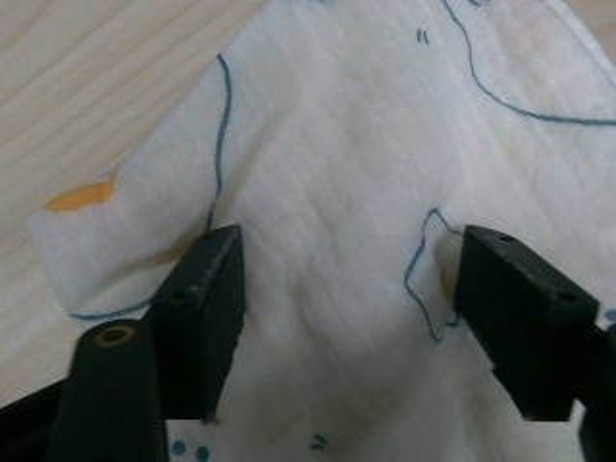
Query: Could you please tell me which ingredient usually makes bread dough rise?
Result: Yeast
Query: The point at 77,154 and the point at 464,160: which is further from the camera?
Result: point at 77,154
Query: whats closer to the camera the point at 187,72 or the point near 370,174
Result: point near 370,174
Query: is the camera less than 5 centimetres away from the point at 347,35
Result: No
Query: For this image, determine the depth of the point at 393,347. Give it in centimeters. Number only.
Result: 9
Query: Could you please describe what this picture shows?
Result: A close-up view shows two black gripper fingers over a thin white cloth with blue line drawings and a patch of orange, lying on a light wood-grain surface.
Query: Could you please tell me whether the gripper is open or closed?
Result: The gripper is open.
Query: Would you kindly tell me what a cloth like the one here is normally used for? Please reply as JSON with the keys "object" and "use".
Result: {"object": "cloth", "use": "wiping or drying things"}
